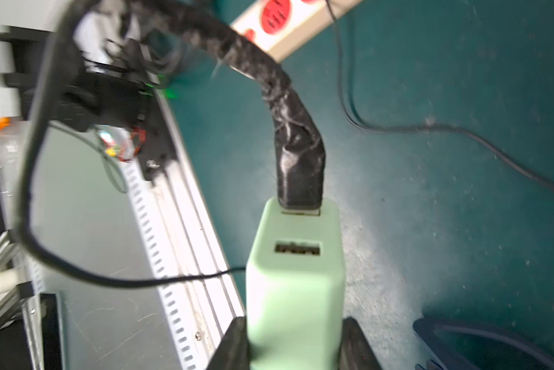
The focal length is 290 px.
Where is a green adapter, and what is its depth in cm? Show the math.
Position in the image: (296, 269)
Edges: (246, 296), (343, 300)
Size in the image = sqrt((343 - 246)**2 + (300 - 296)**2) = 97 px
Actual size ~ 2.5 cm
Depth = focal length * actual size / size in the image = 290 * 2.5 / 97 = 7.5 cm
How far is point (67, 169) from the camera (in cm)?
53.2
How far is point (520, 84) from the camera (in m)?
0.21
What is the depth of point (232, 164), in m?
0.34
